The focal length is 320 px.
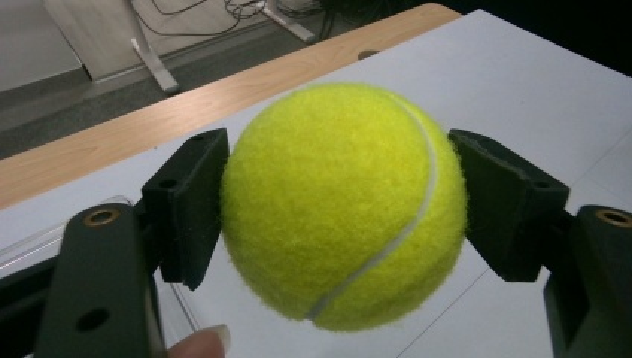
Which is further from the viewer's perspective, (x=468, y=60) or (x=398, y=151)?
(x=468, y=60)

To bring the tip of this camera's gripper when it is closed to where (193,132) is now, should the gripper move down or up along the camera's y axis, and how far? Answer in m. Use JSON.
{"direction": "up", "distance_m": 0.049}

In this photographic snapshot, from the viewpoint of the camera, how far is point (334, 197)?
7.6 centimetres

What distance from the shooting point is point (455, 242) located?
0.085m

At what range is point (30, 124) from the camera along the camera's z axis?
136.2cm

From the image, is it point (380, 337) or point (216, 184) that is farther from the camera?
point (380, 337)

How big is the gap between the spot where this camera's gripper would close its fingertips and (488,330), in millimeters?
218

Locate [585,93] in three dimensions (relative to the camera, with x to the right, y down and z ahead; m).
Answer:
(0.371, -0.119, 0.442)

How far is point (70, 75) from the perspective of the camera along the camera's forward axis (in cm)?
153.1

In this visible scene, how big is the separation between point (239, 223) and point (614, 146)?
1.552ft

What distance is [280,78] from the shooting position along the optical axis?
476 millimetres

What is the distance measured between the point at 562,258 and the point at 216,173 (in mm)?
92

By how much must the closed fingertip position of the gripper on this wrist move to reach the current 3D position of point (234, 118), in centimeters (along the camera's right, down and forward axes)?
(-10.1, -6.7, 27.4)

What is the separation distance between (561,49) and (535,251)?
59.8 centimetres

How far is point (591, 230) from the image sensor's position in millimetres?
67

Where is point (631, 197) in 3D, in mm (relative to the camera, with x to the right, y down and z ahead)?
(323, 19, 329)

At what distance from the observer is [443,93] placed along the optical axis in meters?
0.426

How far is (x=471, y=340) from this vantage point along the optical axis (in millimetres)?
237

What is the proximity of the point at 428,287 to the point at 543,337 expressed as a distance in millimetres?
230

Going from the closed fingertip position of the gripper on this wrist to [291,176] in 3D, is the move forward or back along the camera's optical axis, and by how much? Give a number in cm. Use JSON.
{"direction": "back", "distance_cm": 2.8}

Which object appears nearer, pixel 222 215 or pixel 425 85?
pixel 222 215

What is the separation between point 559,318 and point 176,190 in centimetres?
8.9

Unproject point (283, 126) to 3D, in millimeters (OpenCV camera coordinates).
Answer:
(-9, -14, 87)

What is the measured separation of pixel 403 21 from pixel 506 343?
0.551 metres

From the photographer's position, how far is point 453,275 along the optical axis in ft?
0.880

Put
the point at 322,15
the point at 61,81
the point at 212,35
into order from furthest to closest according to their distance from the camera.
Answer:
the point at 322,15 → the point at 212,35 → the point at 61,81

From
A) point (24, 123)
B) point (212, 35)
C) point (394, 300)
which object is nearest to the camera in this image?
point (394, 300)
